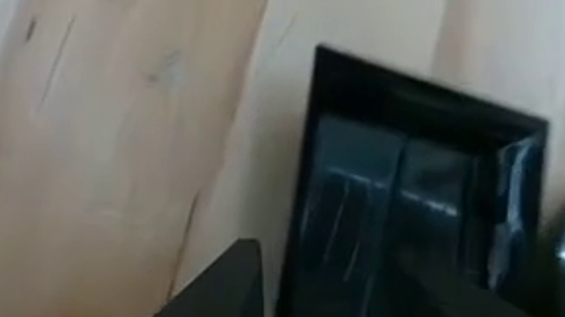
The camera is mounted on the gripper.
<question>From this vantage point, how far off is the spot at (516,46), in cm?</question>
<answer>15.9 cm</answer>
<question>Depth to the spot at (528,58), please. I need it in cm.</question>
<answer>16.1 cm</answer>
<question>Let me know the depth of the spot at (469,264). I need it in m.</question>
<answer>0.137 m</answer>
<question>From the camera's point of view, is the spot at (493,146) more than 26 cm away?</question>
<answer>no</answer>
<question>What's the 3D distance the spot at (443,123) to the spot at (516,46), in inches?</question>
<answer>1.7 in</answer>
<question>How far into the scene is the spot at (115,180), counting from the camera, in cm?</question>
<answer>11.2 cm</answer>
